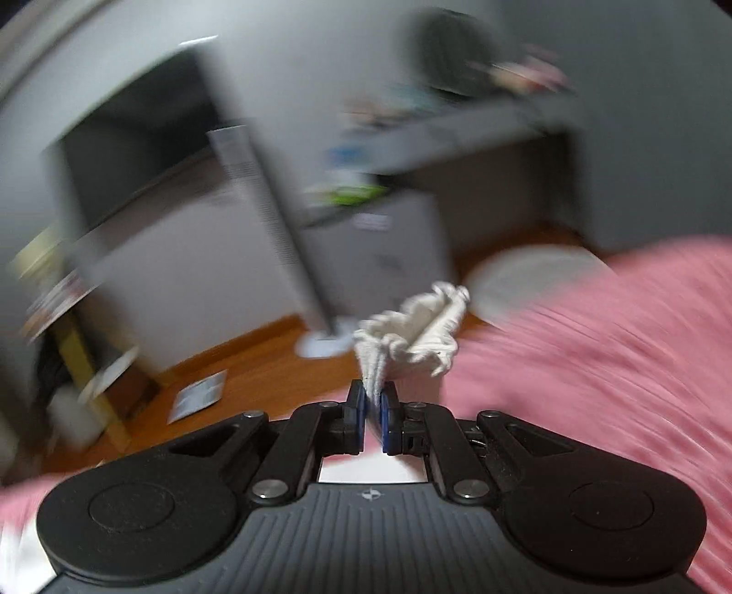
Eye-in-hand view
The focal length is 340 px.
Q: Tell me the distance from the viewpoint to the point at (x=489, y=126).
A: 1068 mm
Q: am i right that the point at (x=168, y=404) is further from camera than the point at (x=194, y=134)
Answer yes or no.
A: yes
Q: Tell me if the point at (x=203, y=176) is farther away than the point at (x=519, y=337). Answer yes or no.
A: yes
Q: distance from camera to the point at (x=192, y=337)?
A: 1642 mm
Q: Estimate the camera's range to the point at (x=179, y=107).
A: 1108 mm
